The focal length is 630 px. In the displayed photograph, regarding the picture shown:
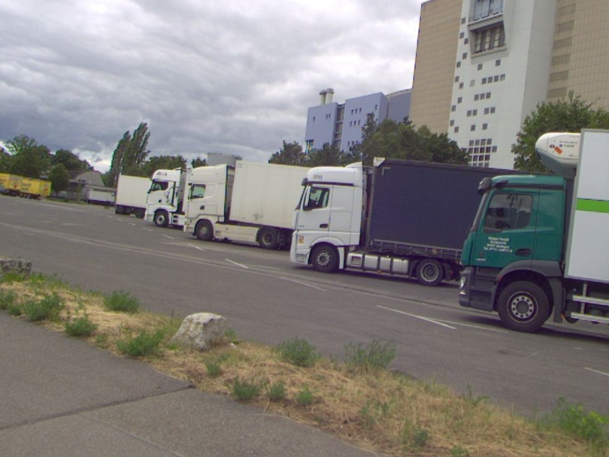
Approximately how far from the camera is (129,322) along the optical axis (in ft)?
22.4

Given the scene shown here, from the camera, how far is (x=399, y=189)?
21323 mm

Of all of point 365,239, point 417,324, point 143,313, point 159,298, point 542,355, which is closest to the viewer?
point 143,313

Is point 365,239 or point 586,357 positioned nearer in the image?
point 586,357

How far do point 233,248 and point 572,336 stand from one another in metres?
19.5

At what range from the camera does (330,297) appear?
14.4 m

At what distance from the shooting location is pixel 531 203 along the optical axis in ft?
47.6

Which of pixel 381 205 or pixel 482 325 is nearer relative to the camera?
pixel 482 325

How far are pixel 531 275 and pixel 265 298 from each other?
5402 millimetres

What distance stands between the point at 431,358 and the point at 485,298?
523 centimetres

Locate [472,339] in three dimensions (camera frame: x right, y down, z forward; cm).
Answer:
(273, 174, 1018)

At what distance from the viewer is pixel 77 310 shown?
7.29 metres

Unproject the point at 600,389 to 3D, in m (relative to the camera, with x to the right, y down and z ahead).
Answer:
(3.44, 1.80, 7.18)

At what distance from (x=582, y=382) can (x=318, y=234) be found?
15.1 metres

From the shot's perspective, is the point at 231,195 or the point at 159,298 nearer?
the point at 159,298

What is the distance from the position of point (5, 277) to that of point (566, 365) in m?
7.76

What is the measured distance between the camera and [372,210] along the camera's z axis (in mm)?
21623

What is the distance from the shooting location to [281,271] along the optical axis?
21.2 metres

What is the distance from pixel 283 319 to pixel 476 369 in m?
3.30

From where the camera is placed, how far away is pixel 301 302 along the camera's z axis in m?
12.6

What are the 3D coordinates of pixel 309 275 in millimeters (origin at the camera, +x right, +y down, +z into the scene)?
(183, 1488, 20993)

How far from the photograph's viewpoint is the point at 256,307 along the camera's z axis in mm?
10889

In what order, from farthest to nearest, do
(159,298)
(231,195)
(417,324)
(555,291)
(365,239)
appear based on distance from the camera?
(231,195) → (365,239) → (555,291) → (417,324) → (159,298)
